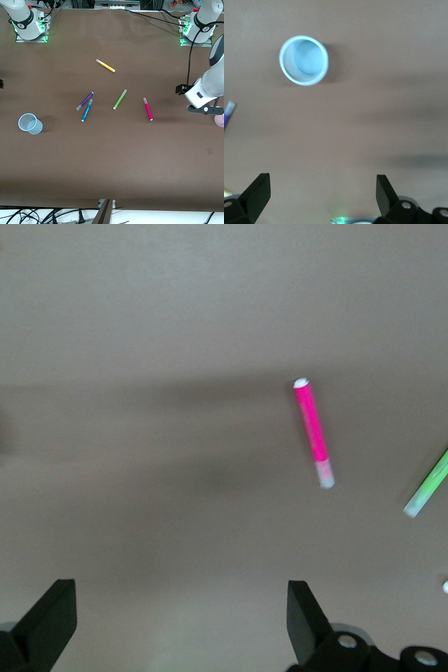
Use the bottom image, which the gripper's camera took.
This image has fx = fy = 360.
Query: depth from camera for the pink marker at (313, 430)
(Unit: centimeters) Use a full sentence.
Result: The depth of the pink marker at (313, 430) is 40.8 cm.
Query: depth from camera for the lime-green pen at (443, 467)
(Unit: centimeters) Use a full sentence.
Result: The depth of the lime-green pen at (443, 467) is 43.6 cm.
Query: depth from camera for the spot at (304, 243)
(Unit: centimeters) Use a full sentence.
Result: The depth of the spot at (304, 243) is 34.9 cm.
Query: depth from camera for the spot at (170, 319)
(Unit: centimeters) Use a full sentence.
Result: The depth of the spot at (170, 319) is 36.4 cm.
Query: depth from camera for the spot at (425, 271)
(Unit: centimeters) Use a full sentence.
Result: The depth of the spot at (425, 271) is 36.5 cm.
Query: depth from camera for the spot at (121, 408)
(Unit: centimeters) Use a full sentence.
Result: The depth of the spot at (121, 408) is 39.3 cm.
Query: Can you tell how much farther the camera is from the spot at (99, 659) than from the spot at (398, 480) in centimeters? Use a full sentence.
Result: How much farther the spot at (99, 659) is than the spot at (398, 480) from the camera: 7.4 cm.
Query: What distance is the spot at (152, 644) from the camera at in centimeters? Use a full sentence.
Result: The camera depth at the spot at (152, 644) is 51.4 cm.
